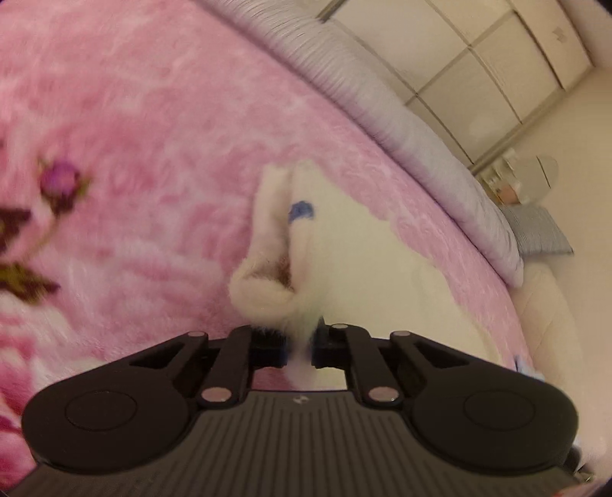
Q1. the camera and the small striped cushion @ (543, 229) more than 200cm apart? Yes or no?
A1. No.

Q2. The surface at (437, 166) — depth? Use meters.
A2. Around 0.859m.

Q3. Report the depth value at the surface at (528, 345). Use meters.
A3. Around 0.894m.

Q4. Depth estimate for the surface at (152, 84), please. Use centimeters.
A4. Around 26.3cm.

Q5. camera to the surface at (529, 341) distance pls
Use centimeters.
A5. Around 89.8cm.

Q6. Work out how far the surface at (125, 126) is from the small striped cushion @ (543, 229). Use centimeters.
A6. Around 169.9cm.

